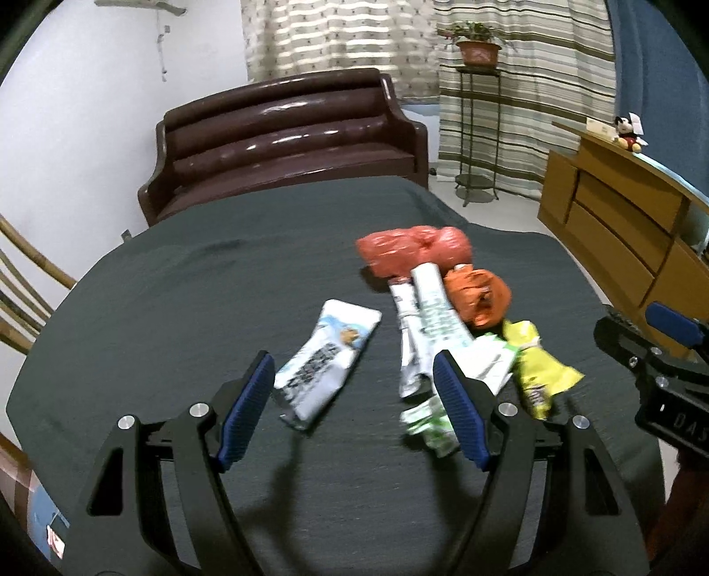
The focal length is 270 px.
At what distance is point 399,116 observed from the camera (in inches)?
65.02

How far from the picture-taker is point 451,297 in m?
0.189

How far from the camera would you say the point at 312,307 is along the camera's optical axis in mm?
223

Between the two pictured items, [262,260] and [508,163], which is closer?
[262,260]

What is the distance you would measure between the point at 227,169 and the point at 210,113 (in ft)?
1.638

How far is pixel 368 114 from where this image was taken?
1.813 metres

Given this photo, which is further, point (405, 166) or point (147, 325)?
point (405, 166)

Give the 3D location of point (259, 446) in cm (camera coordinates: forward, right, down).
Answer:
(13.4, -5.7, 9.4)

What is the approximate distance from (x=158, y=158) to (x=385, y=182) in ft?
6.400

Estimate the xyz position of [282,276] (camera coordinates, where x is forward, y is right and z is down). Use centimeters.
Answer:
(25.9, -7.0, -1.0)

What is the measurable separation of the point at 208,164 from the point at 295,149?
64.6cm

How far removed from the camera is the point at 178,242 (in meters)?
0.377

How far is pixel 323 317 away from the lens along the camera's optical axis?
0.625ft

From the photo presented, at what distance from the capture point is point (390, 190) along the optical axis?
0.457 meters

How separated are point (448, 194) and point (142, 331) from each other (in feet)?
6.493

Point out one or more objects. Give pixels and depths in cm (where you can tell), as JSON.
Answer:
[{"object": "orange crumpled bag", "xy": [477, 295], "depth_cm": 17.1}, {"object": "yellow wrapper", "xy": [539, 368], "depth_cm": 12.9}, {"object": "white-and-blue snack wrapper", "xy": [330, 355], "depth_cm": 16.2}, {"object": "dark-clothed worktop", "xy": [213, 284], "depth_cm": 26.2}, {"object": "wooden chair", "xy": [27, 301]}, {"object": "red plastic bag", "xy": [412, 251], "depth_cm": 21.7}]

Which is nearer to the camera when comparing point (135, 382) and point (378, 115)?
point (135, 382)

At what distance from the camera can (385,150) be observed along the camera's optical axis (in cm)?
166.7
